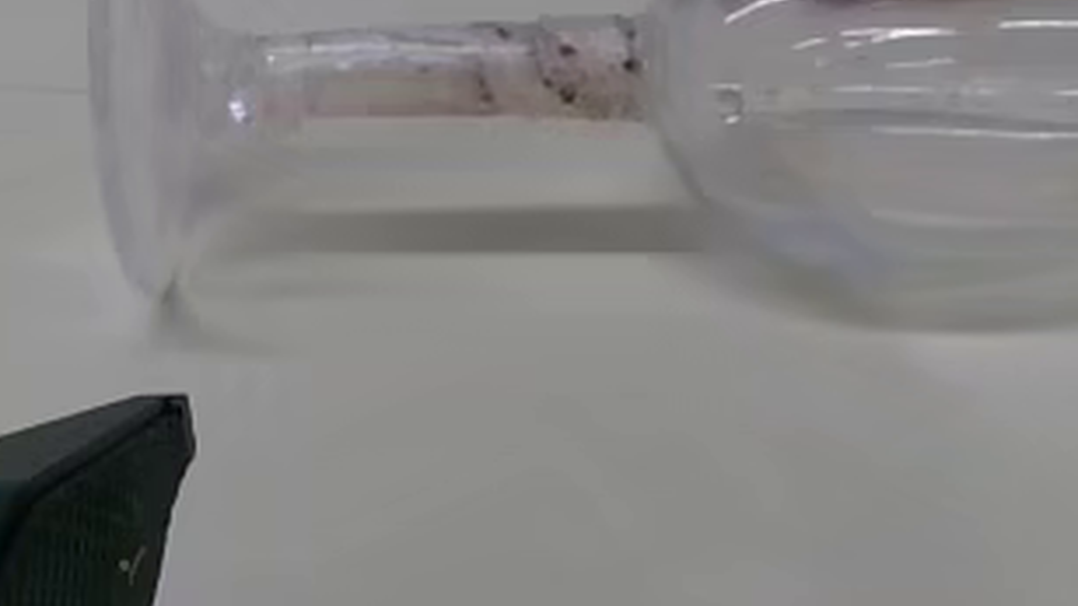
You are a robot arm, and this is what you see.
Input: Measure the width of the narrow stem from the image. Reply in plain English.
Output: 1.5 centimeters, roughly.
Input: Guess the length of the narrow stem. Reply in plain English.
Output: 6.0 centimeters or so.
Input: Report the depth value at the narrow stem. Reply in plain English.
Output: It's about 22.6 centimeters away.
